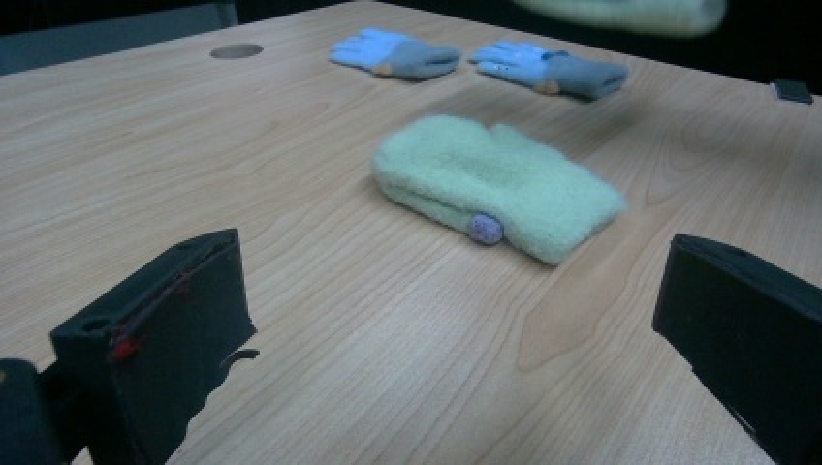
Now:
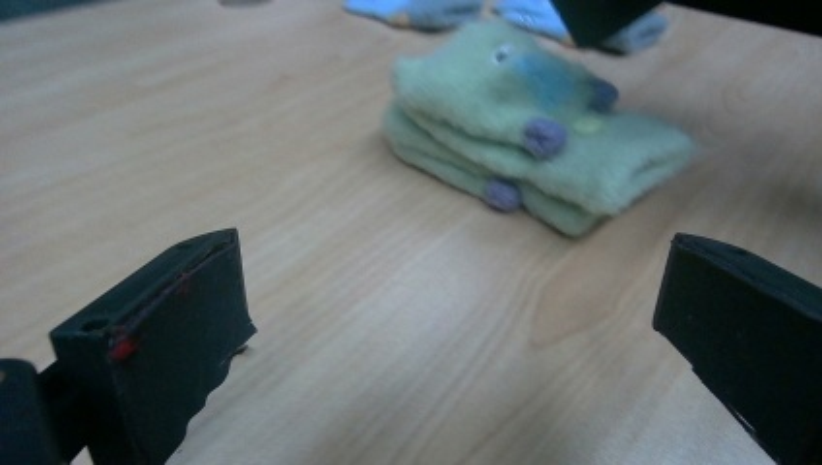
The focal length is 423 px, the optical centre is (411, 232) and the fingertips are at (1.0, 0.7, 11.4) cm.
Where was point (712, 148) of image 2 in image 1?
[675, 182]
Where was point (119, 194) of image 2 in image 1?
[115, 236]
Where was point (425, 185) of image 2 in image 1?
[412, 221]
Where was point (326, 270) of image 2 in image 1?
[320, 303]
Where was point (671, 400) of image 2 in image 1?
[651, 416]
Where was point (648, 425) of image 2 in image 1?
[631, 441]
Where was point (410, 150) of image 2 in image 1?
[397, 189]
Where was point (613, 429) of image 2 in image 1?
[598, 445]
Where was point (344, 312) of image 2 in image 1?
[338, 343]
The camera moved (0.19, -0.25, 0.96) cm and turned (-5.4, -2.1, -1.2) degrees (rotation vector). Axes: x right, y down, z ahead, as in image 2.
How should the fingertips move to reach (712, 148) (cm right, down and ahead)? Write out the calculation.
In image 1: (675, 182)
Lens distortion: small
Without the rotation = (675, 182) rotated by (5.4, 2.1, 1.2) degrees = (703, 145)
Shift in x = 703 - 712 = -9 px, too small to triangulate
Depth by eye ≈ 21.3 cm
Right of the camera ≈ 15.4 cm
Down from the camera ≈ -4.3 cm
Offset = (right, down, depth) - fingertips = (15.4, -4.3, 21.3) - (1.0, 0.7, 11.4) = (14.4, -5.0, 9.9) cm
Is that point where the fingertips would close? no
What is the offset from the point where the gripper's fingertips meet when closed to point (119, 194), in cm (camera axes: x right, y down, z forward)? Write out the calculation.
In image 1: (115, 236)
Lens distortion: small
Without the rotation = (115, 236) rotated by (5.4, 2.1, 1.2) degrees = (137, 191)
Shift in x = 137 - 119 = 18 px
Pixels from centre = 137 - 411 = -274 px
Depth = (focal length * move right - pixels from centre * move ahead) / shift = (423 * 0.19 - (-274) * 0.96) / 18 = (80.37 - (-263.04)) / 18 = 343.41 / 18 = 19.1 cm
Right of the camera = (x - centre x) * depth / focal length = (119 - 411) * 19.1 / 423 = -13.2 cm
Down from the camera = (y - centre y) * depth / focal length = (194 - 232) * 19.1 / 423 = -1.7 cm
Offset = (right, down, depth) - fingertips = (-13.2, -1.7, 19.1) - (1.0, 0.7, 11.4) = (-14.2, -2.4, 7.7) cm
Is that point where the fingertips would close? no
